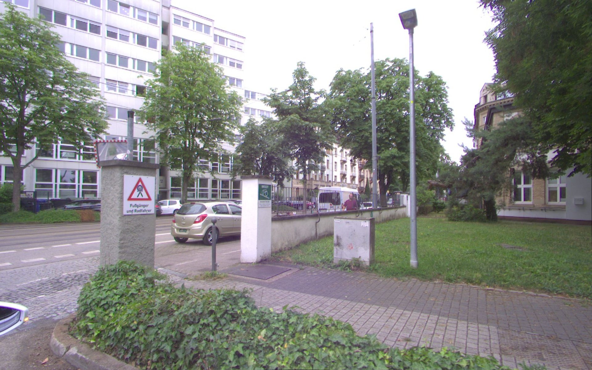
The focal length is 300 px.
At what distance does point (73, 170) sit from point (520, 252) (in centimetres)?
3654

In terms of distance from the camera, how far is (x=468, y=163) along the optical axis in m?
17.1

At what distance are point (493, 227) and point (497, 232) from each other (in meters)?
2.86

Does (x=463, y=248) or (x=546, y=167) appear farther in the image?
(x=546, y=167)

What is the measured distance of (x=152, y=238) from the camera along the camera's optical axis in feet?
14.5

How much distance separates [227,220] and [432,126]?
86.8 ft

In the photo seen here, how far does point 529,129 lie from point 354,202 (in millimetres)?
8985

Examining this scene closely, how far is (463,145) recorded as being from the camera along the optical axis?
57.1 ft

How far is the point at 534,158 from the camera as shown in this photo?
1658 cm

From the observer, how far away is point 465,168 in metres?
17.0

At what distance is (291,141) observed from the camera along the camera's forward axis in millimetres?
17405

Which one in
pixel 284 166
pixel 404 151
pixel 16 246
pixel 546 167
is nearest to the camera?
pixel 16 246

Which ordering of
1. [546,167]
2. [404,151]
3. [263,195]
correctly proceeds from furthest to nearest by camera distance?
[404,151], [546,167], [263,195]

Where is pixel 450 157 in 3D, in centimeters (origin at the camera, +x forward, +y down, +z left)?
(7375, -779, -3766)

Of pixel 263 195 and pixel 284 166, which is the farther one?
pixel 284 166

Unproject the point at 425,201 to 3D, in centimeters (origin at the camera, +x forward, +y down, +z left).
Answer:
(2463, 83, -1051)

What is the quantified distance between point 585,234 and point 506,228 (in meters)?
2.80

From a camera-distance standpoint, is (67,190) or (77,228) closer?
(77,228)

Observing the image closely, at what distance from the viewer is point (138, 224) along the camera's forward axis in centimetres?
424

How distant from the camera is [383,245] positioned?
8.40 m

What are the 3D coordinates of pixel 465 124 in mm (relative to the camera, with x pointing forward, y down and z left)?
(17602, -3708, -9852)

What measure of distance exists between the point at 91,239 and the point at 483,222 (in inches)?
746

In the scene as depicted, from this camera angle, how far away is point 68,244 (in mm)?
10074
